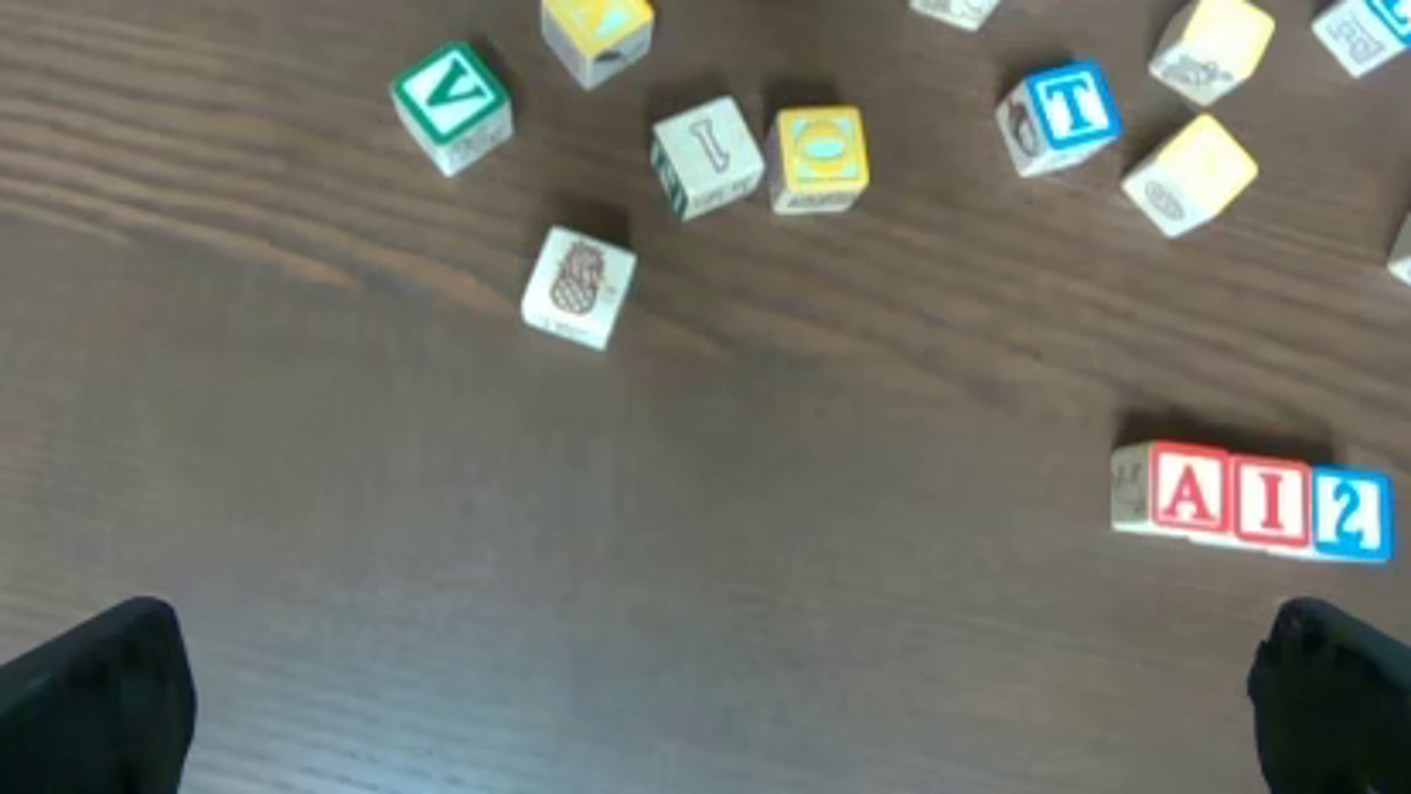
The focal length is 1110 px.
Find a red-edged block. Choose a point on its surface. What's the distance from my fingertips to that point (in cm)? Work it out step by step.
Where the fingertips would meet: pixel (702, 664), depth ≈ 9.5 cm
Red-edged block: pixel (1269, 482), depth ≈ 38.2 cm
Forward = object depth - fingertip depth = 38.2 - 9.5 = 28.7 cm
Right of the fingertips ≈ 19.4 cm
Down from the fingertips ≈ 3.9 cm
Distance = √(forward² + right² + down²) = √(28.7² + 19.4² + 3.9²) = 34.9 cm
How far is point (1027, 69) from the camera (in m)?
0.443
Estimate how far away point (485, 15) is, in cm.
41.9
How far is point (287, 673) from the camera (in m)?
0.356
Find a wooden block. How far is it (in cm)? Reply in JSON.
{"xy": [594, 15], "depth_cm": 39.2}
